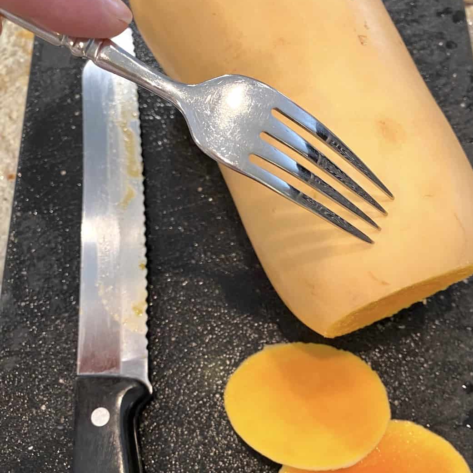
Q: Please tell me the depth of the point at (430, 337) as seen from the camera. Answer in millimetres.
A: 324 mm
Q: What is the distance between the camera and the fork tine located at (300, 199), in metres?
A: 0.260 m
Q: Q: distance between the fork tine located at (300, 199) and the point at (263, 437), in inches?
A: 3.8 in
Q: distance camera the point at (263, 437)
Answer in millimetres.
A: 301 mm
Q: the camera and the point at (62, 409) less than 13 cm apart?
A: no
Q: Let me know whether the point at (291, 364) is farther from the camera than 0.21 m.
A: yes
